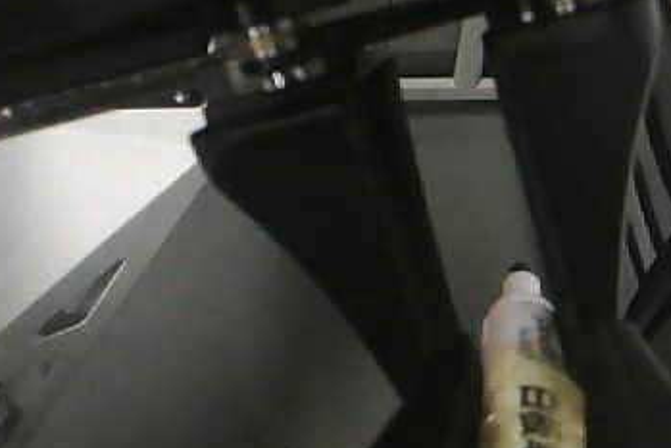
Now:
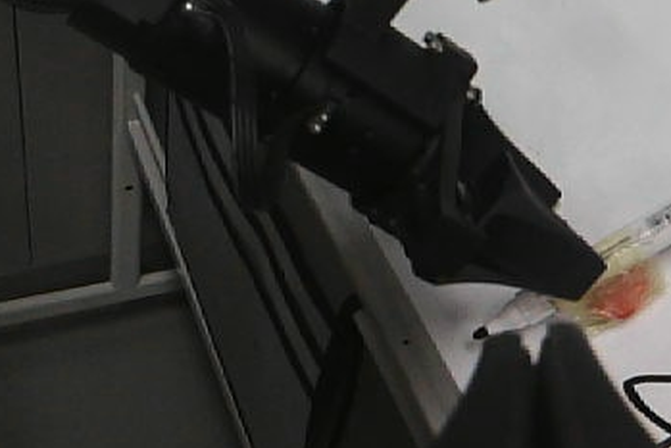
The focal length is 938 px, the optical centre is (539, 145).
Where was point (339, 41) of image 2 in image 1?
moved
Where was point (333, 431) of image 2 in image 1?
[655, 319]
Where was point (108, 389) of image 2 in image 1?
[428, 175]
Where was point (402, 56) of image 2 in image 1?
moved
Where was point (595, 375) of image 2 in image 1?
on the gripper
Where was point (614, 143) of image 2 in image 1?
out of view
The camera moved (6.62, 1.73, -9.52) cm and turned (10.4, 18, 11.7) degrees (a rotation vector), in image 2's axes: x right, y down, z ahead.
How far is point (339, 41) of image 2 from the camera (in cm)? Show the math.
In image 1: it moved, so can't triangulate
Depth ~ 30.7 cm
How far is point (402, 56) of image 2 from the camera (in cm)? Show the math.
In image 1: it moved, so can't triangulate
Depth ~ 32.2 cm
